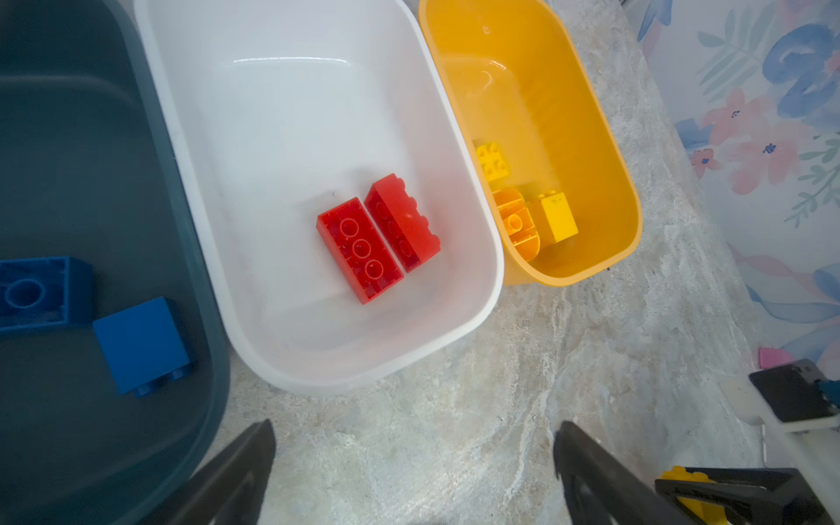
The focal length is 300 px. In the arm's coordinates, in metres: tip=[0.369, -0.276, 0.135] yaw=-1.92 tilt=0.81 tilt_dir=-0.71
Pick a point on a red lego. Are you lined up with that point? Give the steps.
Red lego: at (404, 226)
Going straight down, the gripper lands at: (350, 396)
Error right in the picture: about 0.026 m
Error up in the picture: about 0.107 m
Picture right, in the arm's axes = (cos(yaw), sin(yaw)) = (cos(-1.92), sin(-1.92)) = (-0.342, -0.940)
Picture up, in the arm's axes = (-sin(yaw), cos(yaw)) = (0.940, -0.342)
Move = error right * picture right + error up * picture up = 0.026 * (-0.342, -0.940) + 0.107 * (0.940, -0.342) = (0.092, -0.061) m
Goal = tip + move = (0.369, -0.276) + (0.092, -0.061) = (0.461, -0.337) m
Distance to move = sqrt(0.092^2 + (-0.061)^2) = 0.110 m
Lined up (within 0.02 m)? 0.110 >= 0.02, so no
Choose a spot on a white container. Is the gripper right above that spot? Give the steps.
White container: at (304, 103)
Going straight down, the gripper lands at: (350, 396)
Error right in the picture: about -0.048 m
Error up in the picture: about 0.206 m
Picture right, in the arm's axes = (cos(yaw), sin(yaw)) = (cos(-1.92), sin(-1.92)) = (-0.342, -0.940)
Picture up, in the arm's axes = (-sin(yaw), cos(yaw)) = (0.940, -0.342)
Move = error right * picture right + error up * picture up = -0.048 * (-0.342, -0.940) + 0.206 * (0.940, -0.342) = (0.210, -0.025) m
Goal = tip + move = (0.369, -0.276) + (0.210, -0.025) = (0.579, -0.301) m
Distance to move = sqrt(0.210^2 + (-0.025)^2) = 0.211 m
Lined up (within 0.02 m)? 0.211 >= 0.02, so no
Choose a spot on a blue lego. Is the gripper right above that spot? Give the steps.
Blue lego: at (138, 334)
Going straight down, the gripper lands at: (350, 396)
Error right in the picture: about -0.116 m
Error up in the picture: about 0.036 m
Picture right, in the arm's axes = (cos(yaw), sin(yaw)) = (cos(-1.92), sin(-1.92)) = (-0.342, -0.940)
Picture up, in the arm's axes = (-sin(yaw), cos(yaw)) = (0.940, -0.342)
Move = error right * picture right + error up * picture up = -0.116 * (-0.342, -0.940) + 0.036 * (0.940, -0.342) = (0.074, 0.097) m
Goal = tip + move = (0.369, -0.276) + (0.074, 0.097) = (0.443, -0.179) m
Distance to move = sqrt(0.074^2 + 0.097^2) = 0.122 m
Lined up (within 0.02 m)? 0.122 >= 0.02, so no
